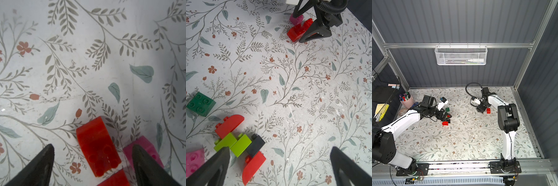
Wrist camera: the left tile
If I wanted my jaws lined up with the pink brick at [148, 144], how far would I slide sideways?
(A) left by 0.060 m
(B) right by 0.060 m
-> B
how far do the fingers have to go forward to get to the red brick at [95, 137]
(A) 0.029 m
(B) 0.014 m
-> B
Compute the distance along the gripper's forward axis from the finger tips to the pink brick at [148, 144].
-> 0.017 m
